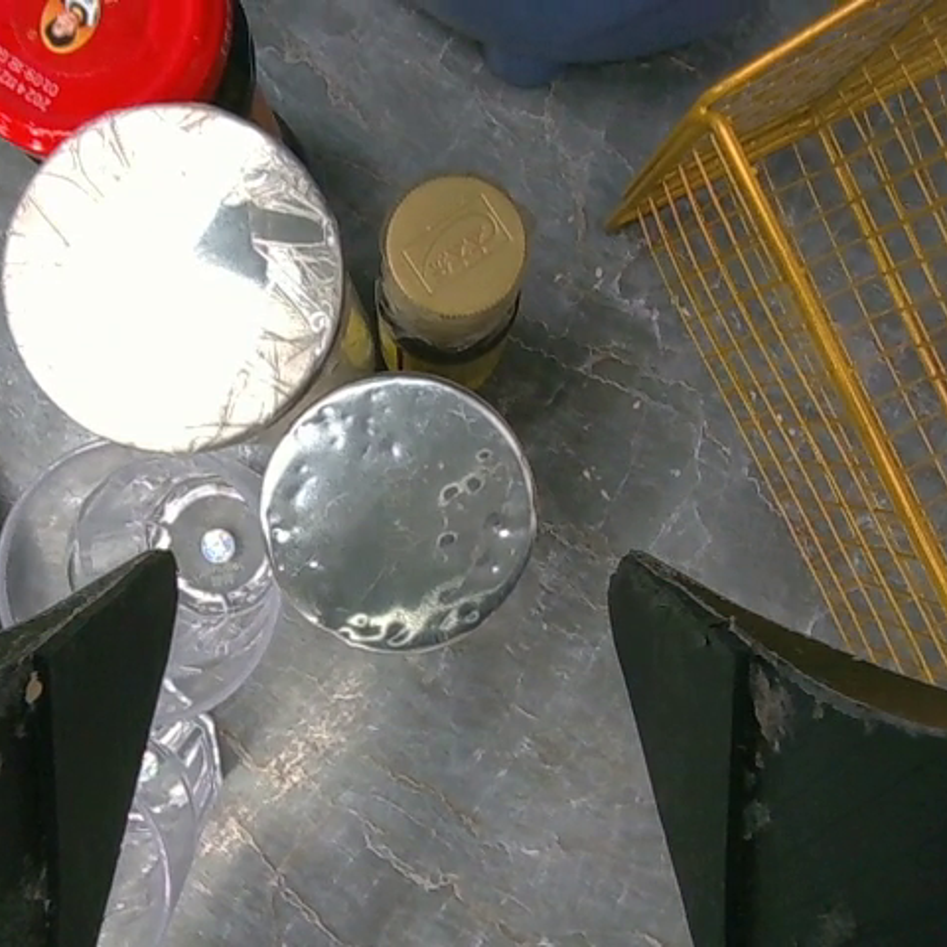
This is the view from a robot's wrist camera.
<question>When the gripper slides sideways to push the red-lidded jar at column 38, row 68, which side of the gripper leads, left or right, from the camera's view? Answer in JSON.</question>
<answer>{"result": "left"}</answer>
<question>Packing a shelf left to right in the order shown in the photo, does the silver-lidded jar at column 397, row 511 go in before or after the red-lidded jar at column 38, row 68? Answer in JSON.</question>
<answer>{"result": "after"}</answer>
